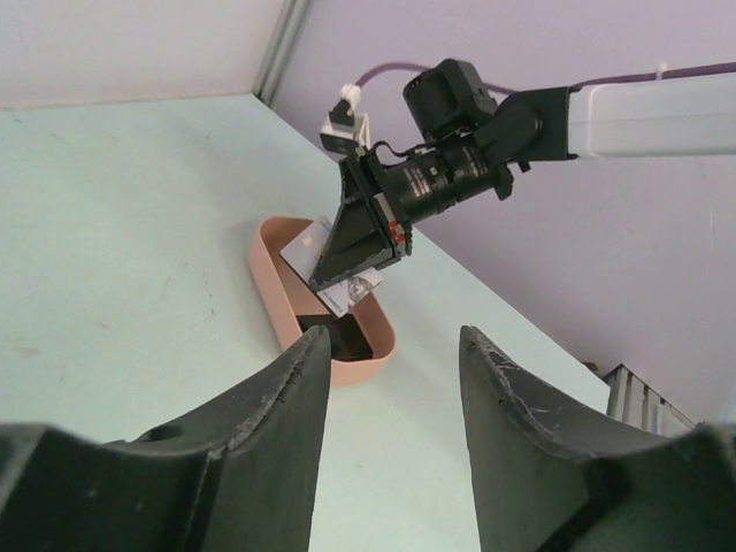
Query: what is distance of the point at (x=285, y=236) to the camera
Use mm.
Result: 542 mm
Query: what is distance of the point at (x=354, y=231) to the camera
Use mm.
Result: 448 mm
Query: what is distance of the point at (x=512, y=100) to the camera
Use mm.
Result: 405 mm
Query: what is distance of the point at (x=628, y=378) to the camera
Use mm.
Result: 702 mm
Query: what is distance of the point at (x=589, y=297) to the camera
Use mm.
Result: 711 mm
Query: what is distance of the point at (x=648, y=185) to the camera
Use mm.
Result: 619 mm
